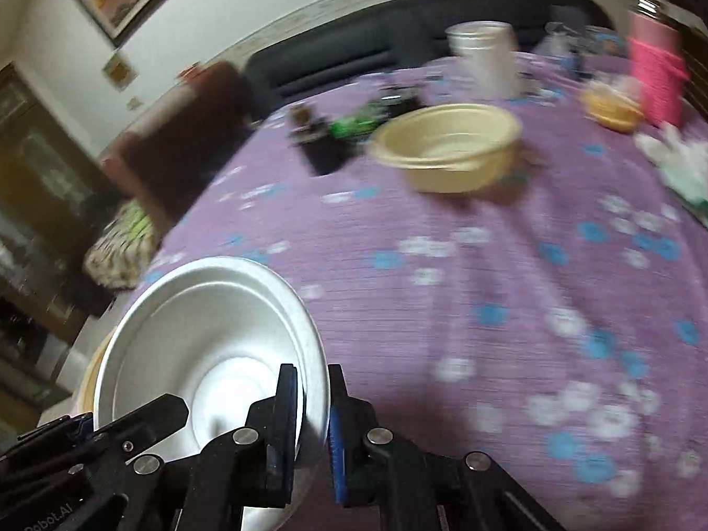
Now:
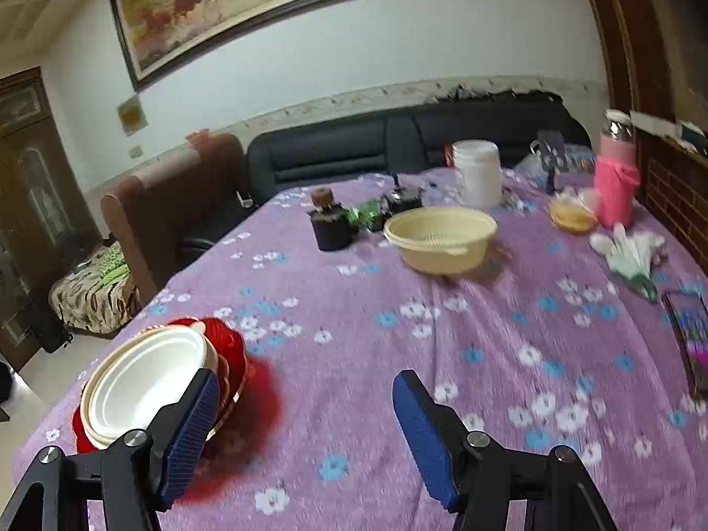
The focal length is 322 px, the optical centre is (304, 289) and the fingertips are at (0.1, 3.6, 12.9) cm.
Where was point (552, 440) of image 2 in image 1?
[584, 449]
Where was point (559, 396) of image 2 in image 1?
[600, 387]
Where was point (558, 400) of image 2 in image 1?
[597, 392]
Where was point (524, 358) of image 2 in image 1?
[557, 323]
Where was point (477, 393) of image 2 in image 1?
[494, 372]
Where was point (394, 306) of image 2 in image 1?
[392, 243]
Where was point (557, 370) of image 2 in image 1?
[601, 345]
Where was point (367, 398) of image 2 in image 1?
[362, 375]
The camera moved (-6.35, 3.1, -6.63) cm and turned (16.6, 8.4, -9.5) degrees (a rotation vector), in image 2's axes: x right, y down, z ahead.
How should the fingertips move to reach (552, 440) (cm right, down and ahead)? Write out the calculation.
Match in image 1: (584, 449)
Lens distortion: too large to triangulate
Depth ≈ 16.3 cm
Right of the camera ≈ 18.2 cm
Down from the camera ≈ 11.1 cm
Offset = (right, down, depth) − fingertips = (18.2, 11.1, 16.3) − (0.1, 3.6, 12.9) = (18.1, 7.5, 3.4) cm
Is that point where the fingertips would close? no
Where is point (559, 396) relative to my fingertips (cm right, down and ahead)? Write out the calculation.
Match in image 1: (600, 387)
Lens distortion: significant, but it mostly cancels in the depth
Without the rotation = (600, 387) rotated by (-16.6, -8.4, 9.5) degrees = (533, 531)
Parallax in y = 531 − 396 = 135 px
Pixels from centre = 531 − 289 = 242 px
Depth = (focal length × move down − pixels from centre × move ahead) ÷ parallax = (322 × 3.1 − 242 × (-6.63)) ÷ 135 = (998.2 − (-1604.46)) ÷ 135 = 2602.66 ÷ 135 = 19.3 cm
Right of the camera ≈ 21.2 cm
Down from the camera ≈ 8.9 cm
Offset = (right, down, depth) − fingertips = (21.2, 8.9, 19.3) − (0.1, 3.6, 12.9) = (21.1, 5.3, 6.4) cm
Is that point where the fingertips would close? no
